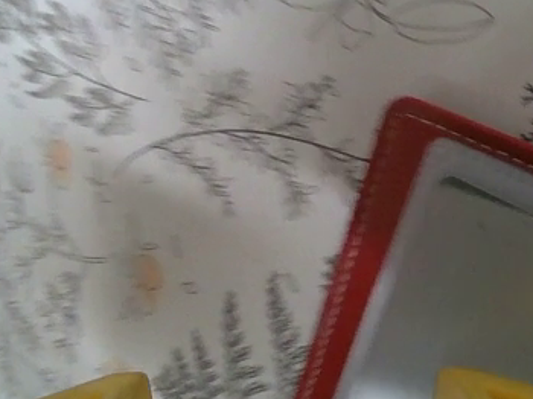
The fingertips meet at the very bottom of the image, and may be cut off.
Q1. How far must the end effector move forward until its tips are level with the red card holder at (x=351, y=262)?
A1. 1.7 inches.

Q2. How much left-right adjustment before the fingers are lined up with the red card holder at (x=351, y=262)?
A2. Right by 0.5 inches.

